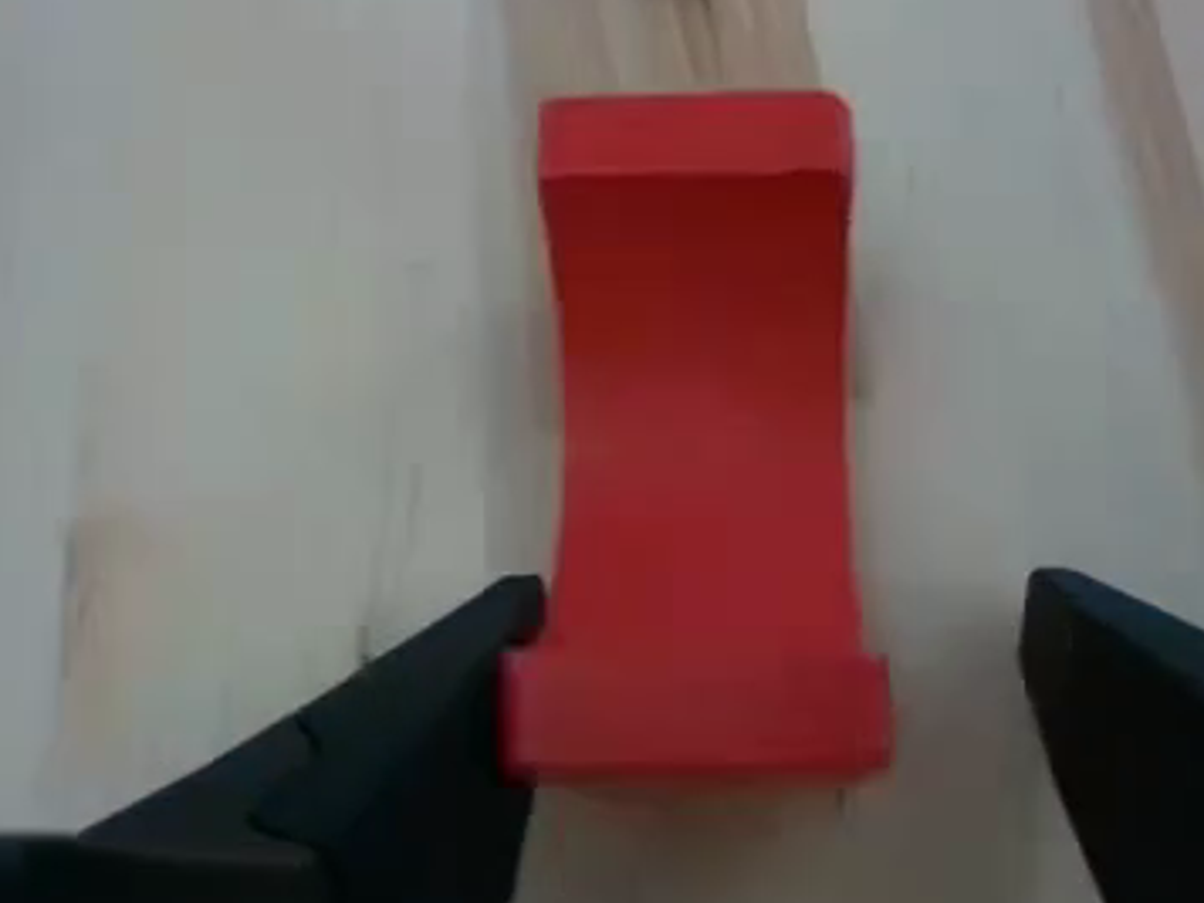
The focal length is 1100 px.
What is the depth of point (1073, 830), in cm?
10.3
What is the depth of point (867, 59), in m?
0.135
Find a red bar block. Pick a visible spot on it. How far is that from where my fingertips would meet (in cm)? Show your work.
Where the fingertips would meet: pixel (785, 626), depth ≈ 11.0 cm
Red bar block: pixel (698, 674), depth ≈ 8.2 cm
Ahead = object depth − fingertip depth = 8.2 − 11.0 = -2.8 cm
Right of the fingertips ≈ -0.9 cm
Down from the fingertips ≈ -0.1 cm
Distance = √(ahead² + right² + down²) = √((-2.8)² + (-0.9)² + (-0.1)²) = 2.9 cm
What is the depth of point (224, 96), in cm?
13.8
